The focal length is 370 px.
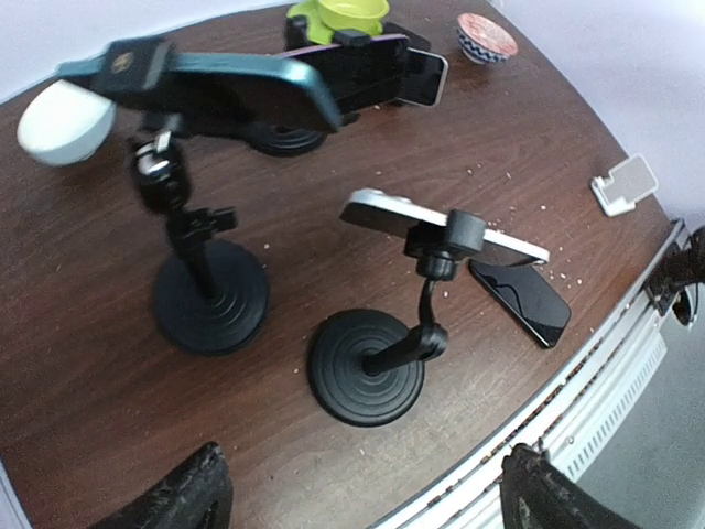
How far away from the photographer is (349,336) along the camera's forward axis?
33.7 centimetres

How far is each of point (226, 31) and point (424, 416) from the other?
0.593 metres

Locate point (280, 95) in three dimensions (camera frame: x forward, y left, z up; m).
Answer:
(0.123, 0.030, 0.066)

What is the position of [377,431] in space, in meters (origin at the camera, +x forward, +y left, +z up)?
(0.329, -0.014, -0.147)

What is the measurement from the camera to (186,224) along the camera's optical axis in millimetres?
194

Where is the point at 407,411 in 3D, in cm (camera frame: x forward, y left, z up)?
(33.1, -4.2, -12.8)

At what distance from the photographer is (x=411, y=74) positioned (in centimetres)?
42.7

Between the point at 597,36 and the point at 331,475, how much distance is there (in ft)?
3.088

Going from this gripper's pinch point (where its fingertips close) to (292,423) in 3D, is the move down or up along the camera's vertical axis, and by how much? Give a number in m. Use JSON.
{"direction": "down", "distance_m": 0.081}

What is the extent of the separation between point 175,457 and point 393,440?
20.4cm

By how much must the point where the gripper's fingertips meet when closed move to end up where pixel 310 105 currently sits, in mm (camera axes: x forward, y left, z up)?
(36, 21, 117)

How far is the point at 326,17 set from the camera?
1.543 ft

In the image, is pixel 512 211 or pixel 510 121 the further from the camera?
pixel 510 121

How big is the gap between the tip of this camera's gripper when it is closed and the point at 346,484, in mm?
254

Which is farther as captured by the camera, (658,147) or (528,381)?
(658,147)

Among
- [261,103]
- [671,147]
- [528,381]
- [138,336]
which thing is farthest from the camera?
[671,147]

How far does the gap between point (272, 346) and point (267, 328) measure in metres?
0.017

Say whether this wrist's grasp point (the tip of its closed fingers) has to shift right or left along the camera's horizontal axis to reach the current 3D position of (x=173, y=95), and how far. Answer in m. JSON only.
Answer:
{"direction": "left", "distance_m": 0.075}

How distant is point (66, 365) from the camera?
27.3cm

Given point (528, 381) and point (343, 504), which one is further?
point (528, 381)

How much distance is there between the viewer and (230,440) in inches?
11.61

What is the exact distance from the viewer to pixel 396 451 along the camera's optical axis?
32.6 centimetres

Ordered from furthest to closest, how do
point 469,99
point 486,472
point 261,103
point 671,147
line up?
point 671,147 > point 469,99 > point 486,472 > point 261,103

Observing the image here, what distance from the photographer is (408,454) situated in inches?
12.90

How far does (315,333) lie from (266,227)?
12.0 centimetres

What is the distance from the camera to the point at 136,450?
26.8cm

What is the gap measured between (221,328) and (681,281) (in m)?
0.692
